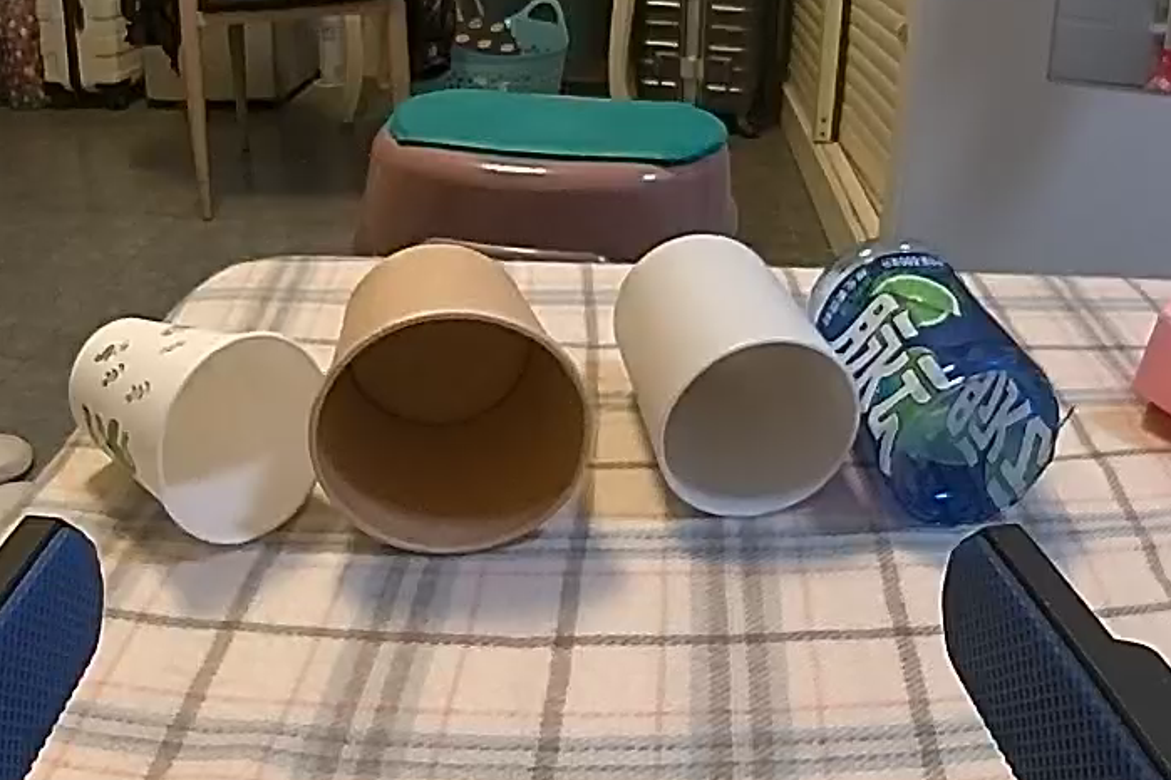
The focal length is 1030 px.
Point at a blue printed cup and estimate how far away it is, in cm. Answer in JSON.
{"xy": [933, 389], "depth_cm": 31.3}
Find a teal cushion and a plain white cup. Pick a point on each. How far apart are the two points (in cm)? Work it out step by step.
Teal cushion: at (558, 129), depth: about 93.1 cm
Plain white cup: at (734, 372), depth: about 33.0 cm
Offset across the image: about 14.6 cm
Depth offset = 93.1 - 33.0 = 60.1 cm
Total distance = sqrt(offset across the image^2 + depth offset^2) = sqrt(14.6^2 + 60.1^2) = 61.8 cm
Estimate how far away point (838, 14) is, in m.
2.007
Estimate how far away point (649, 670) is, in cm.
27.8
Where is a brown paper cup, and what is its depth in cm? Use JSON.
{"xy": [449, 399], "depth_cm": 38.3}
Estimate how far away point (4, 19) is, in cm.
272.5
